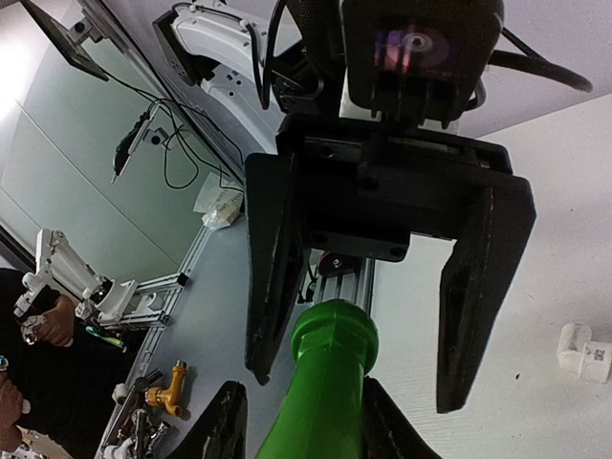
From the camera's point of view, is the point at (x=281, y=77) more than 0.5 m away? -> no
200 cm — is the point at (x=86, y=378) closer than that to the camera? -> yes
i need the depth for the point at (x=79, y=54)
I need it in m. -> 0.528 m
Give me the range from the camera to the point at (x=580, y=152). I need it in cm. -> 37.1 cm
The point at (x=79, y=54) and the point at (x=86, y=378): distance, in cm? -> 80.3 cm
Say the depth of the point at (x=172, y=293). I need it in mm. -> 803 mm
